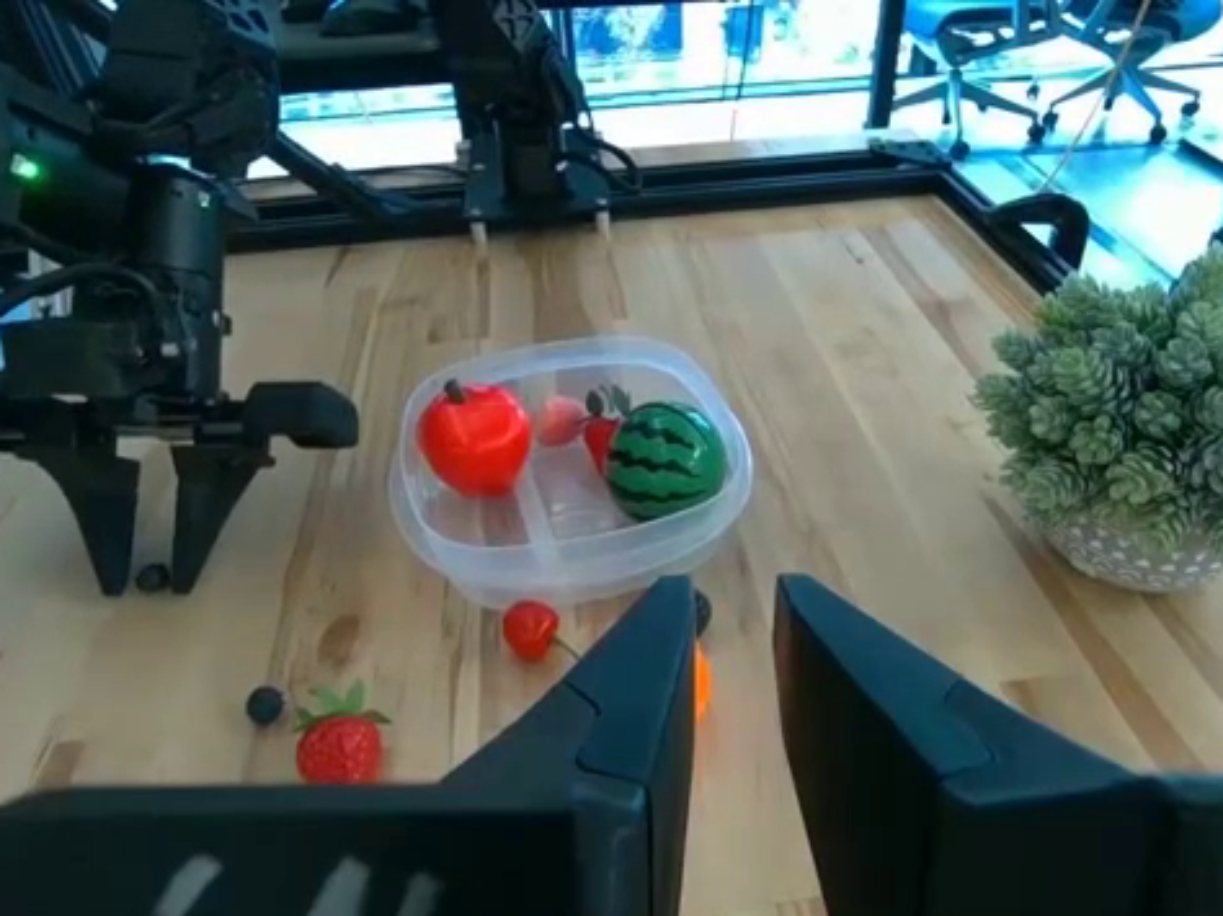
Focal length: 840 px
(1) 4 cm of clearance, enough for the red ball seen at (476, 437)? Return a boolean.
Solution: false
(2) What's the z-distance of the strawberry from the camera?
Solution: roughly 30.9 cm
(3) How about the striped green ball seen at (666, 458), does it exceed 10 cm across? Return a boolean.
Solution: false
